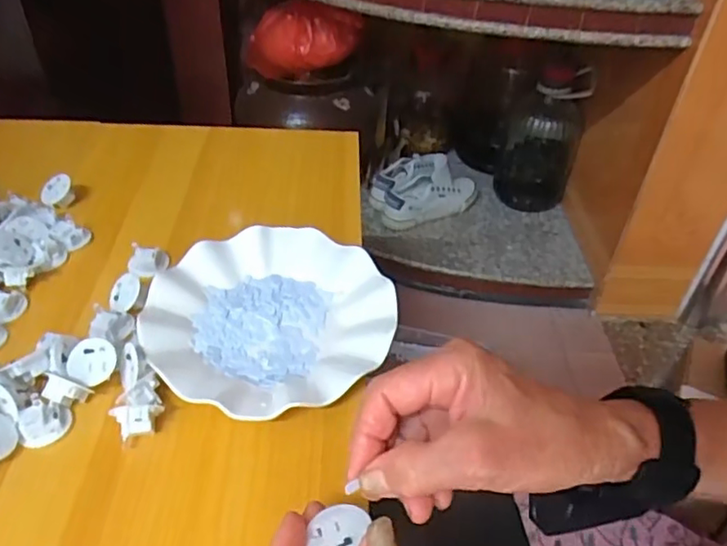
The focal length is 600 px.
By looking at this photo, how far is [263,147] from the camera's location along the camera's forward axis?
0.73 metres

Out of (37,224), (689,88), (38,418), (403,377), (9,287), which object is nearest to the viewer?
(403,377)

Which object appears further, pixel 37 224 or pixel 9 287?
pixel 37 224

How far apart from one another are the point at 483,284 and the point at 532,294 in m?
0.10

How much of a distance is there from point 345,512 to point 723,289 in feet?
3.67

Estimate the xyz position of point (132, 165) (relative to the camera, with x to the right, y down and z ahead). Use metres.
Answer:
(-0.290, -0.135, 0.758)

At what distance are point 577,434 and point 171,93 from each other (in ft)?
4.43

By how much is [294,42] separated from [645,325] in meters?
0.87

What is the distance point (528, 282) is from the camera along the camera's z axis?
1.21m

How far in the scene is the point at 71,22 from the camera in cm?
125.1

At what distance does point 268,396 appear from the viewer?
401 mm

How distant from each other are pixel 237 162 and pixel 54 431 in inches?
17.53

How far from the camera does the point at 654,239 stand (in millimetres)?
1094

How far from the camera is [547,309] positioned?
122.7cm

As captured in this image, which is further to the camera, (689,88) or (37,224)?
(689,88)

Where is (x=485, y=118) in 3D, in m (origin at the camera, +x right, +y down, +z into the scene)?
(0.304, -0.386, 1.504)

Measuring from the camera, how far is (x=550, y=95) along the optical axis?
1.21 m

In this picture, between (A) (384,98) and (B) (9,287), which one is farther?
(A) (384,98)

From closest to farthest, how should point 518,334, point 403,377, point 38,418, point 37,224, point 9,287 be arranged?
1. point 403,377
2. point 38,418
3. point 9,287
4. point 37,224
5. point 518,334

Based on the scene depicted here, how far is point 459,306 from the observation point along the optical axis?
1225 millimetres

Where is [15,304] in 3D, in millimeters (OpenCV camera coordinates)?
(-267, 24, 464)

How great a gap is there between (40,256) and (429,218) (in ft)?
3.03

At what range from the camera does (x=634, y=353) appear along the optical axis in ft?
3.73
